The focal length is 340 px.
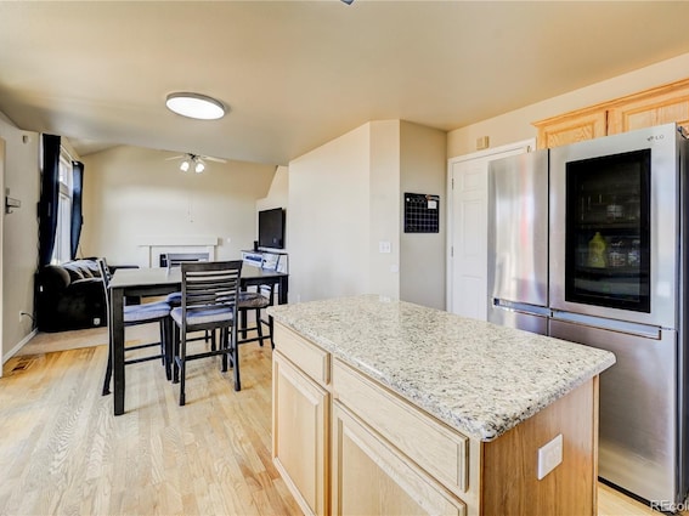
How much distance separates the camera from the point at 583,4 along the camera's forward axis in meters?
1.70

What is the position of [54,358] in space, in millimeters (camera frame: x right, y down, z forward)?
(-2840, 985, 3249)

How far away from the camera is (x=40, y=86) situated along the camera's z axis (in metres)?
2.52

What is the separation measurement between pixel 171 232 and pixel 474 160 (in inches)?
256

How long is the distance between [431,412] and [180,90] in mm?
2892

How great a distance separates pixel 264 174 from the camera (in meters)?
7.89

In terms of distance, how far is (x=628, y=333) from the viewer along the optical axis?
62.9 inches

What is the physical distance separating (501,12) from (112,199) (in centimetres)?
764

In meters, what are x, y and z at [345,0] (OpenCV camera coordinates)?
(0.00, -1.09, 1.42)

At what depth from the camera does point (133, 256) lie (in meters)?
7.05

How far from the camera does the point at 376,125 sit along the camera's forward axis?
3387mm

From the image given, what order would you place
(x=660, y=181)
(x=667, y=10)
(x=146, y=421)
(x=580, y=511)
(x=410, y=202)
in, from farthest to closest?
(x=410, y=202), (x=146, y=421), (x=667, y=10), (x=660, y=181), (x=580, y=511)

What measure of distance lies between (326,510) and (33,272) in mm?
4442

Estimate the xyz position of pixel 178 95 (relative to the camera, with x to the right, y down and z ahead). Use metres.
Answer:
(-1.32, -1.29, 2.64)

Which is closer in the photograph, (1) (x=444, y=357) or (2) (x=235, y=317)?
(1) (x=444, y=357)

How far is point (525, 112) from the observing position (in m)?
3.01

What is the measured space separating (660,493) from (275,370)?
1.82 meters

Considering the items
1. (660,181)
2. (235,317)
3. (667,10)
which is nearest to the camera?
(660,181)

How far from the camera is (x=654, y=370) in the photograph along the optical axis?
1530mm

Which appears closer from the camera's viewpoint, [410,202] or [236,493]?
[236,493]

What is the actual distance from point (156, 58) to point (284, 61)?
2.70 feet

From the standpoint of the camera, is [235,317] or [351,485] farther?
[235,317]

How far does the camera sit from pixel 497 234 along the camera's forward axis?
2106 millimetres
